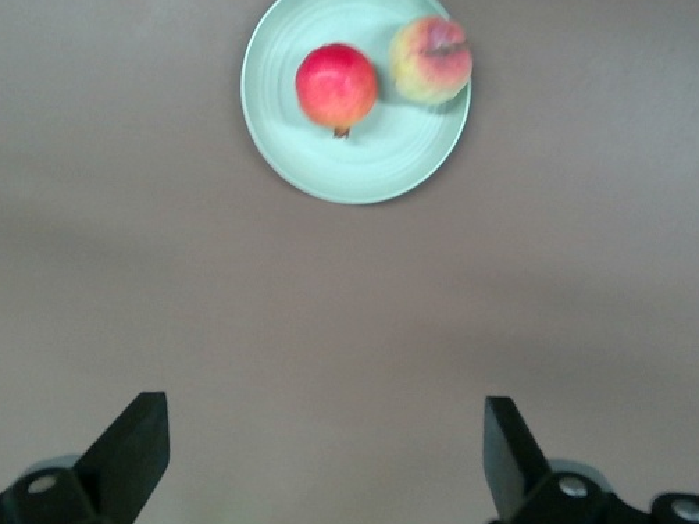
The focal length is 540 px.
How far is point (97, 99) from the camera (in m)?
0.560
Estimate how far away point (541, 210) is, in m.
0.573
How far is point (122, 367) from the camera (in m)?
0.612
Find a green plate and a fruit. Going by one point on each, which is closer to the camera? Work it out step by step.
Green plate: pixel (392, 150), depth ≈ 56.1 cm
Fruit: pixel (432, 63), depth ≈ 47.9 cm
Compare the depths: 47.9 < 56.1
Closer to the camera: fruit
